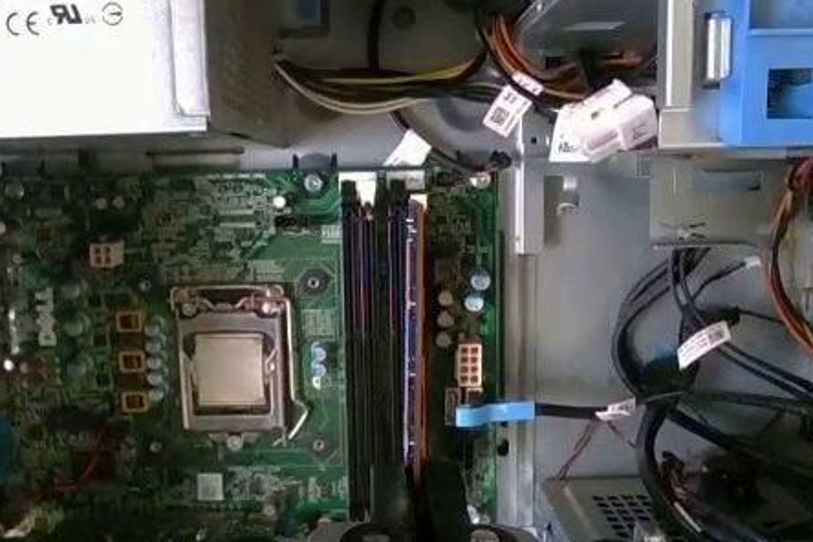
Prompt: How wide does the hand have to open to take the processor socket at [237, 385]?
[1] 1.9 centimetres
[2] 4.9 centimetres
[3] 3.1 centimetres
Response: [2] 4.9 centimetres

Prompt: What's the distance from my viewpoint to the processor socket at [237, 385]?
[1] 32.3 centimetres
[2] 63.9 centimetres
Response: [1] 32.3 centimetres

